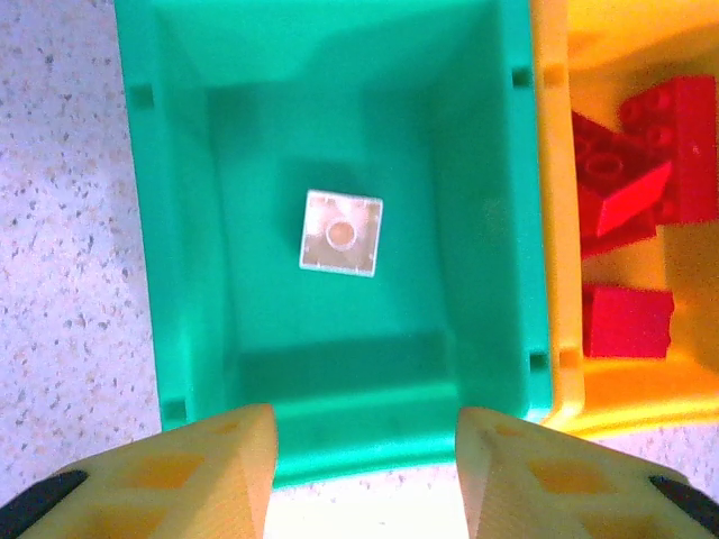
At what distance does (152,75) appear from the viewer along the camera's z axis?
120 millimetres

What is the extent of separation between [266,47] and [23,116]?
4.58 inches

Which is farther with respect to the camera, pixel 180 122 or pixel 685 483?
pixel 180 122

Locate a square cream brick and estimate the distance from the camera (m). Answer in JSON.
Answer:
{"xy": [339, 234], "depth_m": 0.183}

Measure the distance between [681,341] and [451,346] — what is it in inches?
4.67

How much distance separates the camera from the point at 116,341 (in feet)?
0.646

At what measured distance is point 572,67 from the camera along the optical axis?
195mm

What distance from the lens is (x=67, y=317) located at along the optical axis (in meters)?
0.194

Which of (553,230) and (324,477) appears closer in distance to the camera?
(553,230)

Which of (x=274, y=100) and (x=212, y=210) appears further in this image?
(x=274, y=100)

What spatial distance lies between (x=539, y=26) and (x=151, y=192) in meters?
0.125

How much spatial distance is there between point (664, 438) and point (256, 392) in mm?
219

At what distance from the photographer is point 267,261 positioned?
7.91 inches

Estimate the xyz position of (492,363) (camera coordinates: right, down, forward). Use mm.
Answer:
(49, 35, 162)

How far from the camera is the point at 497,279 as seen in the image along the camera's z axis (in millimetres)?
151

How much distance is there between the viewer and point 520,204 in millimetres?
135

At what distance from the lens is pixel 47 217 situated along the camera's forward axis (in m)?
0.190

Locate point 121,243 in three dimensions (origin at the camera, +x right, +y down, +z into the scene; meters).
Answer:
(-0.107, -0.012, 0.195)

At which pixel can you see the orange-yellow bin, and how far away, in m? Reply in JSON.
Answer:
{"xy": [551, 226], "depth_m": 0.136}
